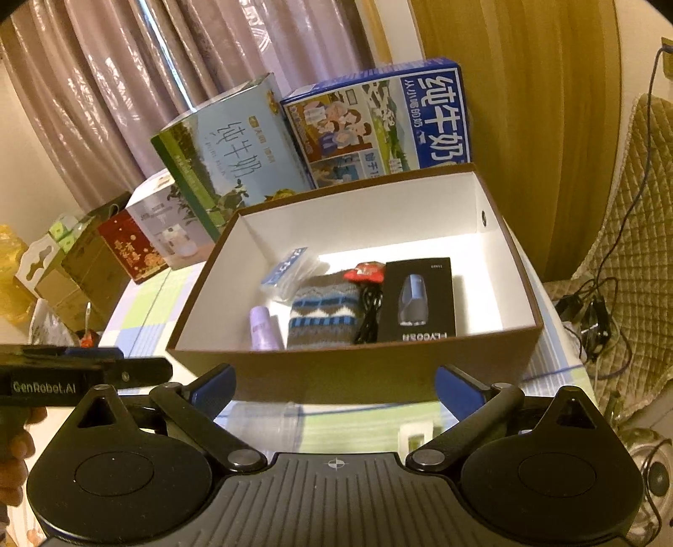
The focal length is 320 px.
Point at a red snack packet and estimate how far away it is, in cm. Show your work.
Pixel: (372, 272)
Edge pixels: (347, 271), (384, 273)
Size in the image = √((384 − 347)² + (273 − 271)²) = 37 px
True size ≈ 4.7 cm
Distance from the camera = focal length × true size / size in the image = 320 × 4.7 / 37 = 40.6 cm
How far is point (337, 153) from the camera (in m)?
0.48
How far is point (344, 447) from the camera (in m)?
0.29
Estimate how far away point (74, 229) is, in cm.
106.6
